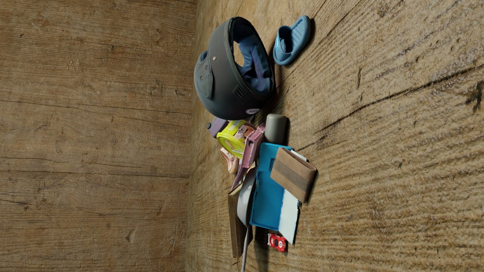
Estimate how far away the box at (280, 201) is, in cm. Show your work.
Edge pixels: (284, 145), (271, 230)
Real size ~ 23.7 cm
Apparent size = sqrt((284 - 271)**2 + (230 - 145)**2) = 86 px
Focal length ~ 350 px
Distance from the camera = focal length * real size / apparent size = 350 * 23.7 / 86 = 96.5 cm
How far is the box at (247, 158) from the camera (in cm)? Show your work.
Edge pixels: (264, 123), (229, 193)
Real size ~ 24.1 cm
Apparent size = sqrt((264 - 229)**2 + (193 - 123)**2) = 78 px
Distance from the camera = focal length * real size / apparent size = 350 * 24.1 / 78 = 108.1 cm
